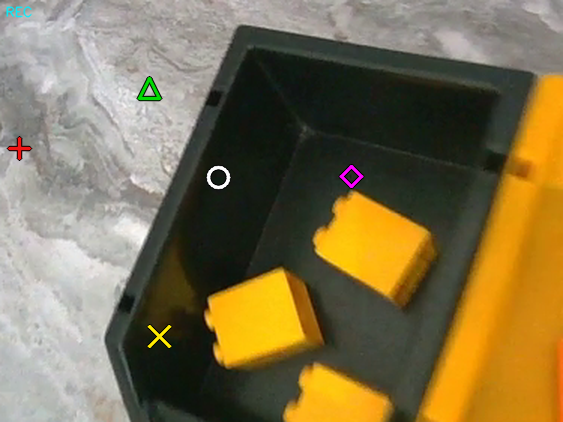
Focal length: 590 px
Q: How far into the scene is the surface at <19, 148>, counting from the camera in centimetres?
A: 38.0
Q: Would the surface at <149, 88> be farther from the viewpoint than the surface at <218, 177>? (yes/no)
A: yes
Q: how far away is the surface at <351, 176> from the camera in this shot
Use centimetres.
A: 29.4
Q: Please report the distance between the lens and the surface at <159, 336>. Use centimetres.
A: 24.3
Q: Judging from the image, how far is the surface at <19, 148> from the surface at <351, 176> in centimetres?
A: 22.6
